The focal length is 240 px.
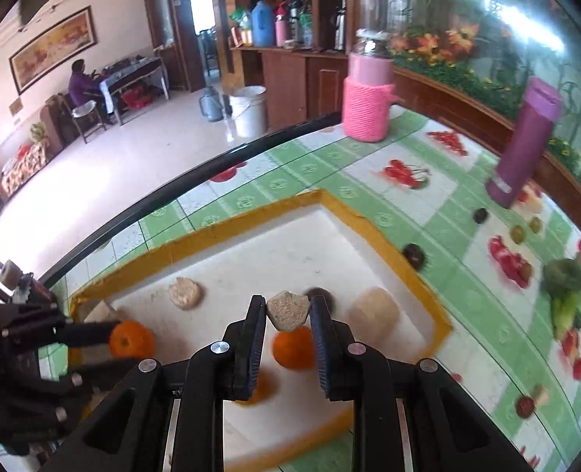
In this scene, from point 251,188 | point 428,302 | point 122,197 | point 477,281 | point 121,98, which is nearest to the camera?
point 428,302

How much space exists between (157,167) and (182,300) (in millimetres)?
1877

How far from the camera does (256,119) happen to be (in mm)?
1689

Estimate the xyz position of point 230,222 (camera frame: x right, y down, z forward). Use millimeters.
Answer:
(-55, -13, 215)

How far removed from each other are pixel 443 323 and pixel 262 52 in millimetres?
1704

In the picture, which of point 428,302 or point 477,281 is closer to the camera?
point 428,302

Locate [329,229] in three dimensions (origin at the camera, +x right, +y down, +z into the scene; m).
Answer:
(0.041, -0.007, 0.248)

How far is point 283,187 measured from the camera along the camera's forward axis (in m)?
0.29

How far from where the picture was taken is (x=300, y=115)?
4.533 feet

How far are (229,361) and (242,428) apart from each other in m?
0.12

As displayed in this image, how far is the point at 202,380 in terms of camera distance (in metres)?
0.06

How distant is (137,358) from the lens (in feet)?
0.38

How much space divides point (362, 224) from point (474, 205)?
218 mm

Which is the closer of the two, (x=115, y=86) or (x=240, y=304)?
(x=240, y=304)

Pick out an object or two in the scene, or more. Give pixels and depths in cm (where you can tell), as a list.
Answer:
- tray [248,222]: 22.7 cm
- leafy vegetable [566,288]
- dark fruit [414,255]: 20.6 cm
- small beige chunk [288,310]: 11.7 cm
- pink knitted jar [369,101]: 30.1 cm
- orange [293,347]: 15.2 cm

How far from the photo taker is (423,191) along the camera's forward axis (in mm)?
287

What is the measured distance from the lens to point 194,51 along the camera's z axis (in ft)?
8.35

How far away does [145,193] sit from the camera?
4.836ft
